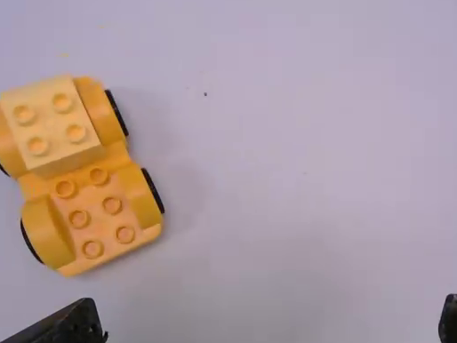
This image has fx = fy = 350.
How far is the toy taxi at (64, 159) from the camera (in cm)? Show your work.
Physical size ≈ 8.9 cm
Edges: (30, 85), (111, 259)
Apparent size = √((111 - 30)² + (259 - 85)²) = 192 px
Depth = focal length · physical size / apparent size = 350 · 8.9 / 192 = 16.2 cm
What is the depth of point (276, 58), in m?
0.239
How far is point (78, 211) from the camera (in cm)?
16.6
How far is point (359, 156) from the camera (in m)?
0.237
